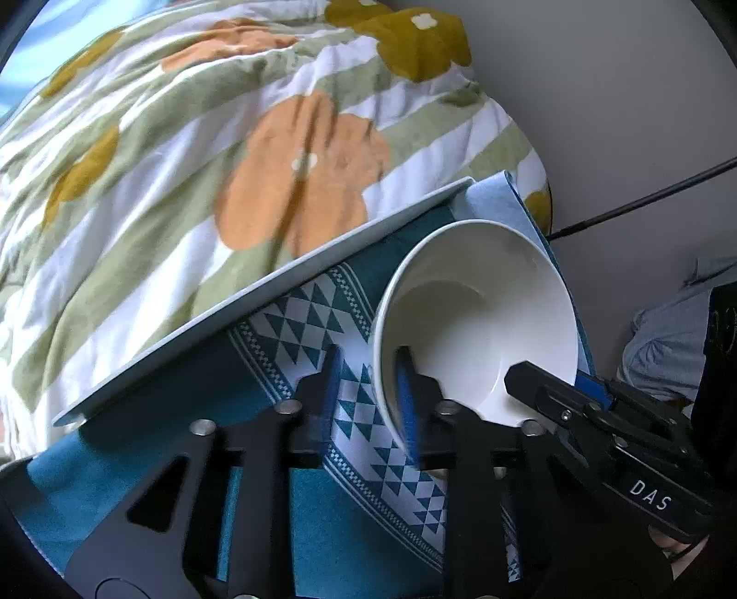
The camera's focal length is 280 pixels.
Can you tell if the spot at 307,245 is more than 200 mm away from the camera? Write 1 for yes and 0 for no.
1
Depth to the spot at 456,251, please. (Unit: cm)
Approx. 12.8 cm
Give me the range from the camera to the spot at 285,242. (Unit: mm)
Approx. 328 mm
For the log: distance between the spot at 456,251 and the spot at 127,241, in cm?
Approx. 36.8 cm
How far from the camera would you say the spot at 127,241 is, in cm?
Approx. 25.7 cm
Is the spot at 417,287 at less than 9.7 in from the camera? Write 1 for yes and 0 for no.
1
